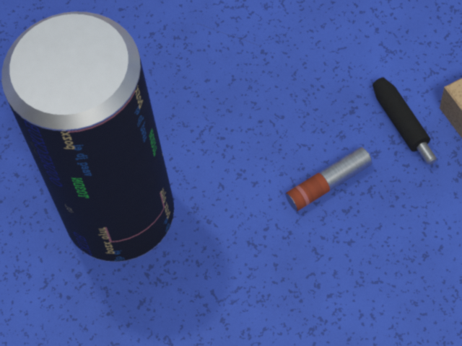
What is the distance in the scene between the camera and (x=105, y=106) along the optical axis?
1.343 ft

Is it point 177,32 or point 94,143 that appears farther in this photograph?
point 177,32

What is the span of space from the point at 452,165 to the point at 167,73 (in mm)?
151

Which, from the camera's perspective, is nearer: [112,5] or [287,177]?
[287,177]

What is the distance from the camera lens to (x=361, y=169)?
533 mm

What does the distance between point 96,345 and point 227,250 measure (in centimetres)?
7.5

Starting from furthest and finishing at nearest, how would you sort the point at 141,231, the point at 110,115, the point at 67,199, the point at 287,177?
1. the point at 287,177
2. the point at 141,231
3. the point at 67,199
4. the point at 110,115

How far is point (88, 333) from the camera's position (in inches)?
20.05

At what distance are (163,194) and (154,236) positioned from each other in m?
0.03

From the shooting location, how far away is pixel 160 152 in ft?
1.57

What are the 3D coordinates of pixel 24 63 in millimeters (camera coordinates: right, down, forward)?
(-78, -41, 418)

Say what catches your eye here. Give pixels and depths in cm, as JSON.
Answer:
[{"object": "plug", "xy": [403, 119], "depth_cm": 53.9}]

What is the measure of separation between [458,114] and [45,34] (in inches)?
8.35

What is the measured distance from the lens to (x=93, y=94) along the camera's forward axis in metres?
0.41

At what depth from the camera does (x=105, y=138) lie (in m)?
0.42

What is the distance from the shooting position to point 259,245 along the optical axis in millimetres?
525

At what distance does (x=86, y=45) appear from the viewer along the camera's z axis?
0.42 metres

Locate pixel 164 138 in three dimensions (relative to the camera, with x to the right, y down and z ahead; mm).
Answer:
(-33, -17, 554)
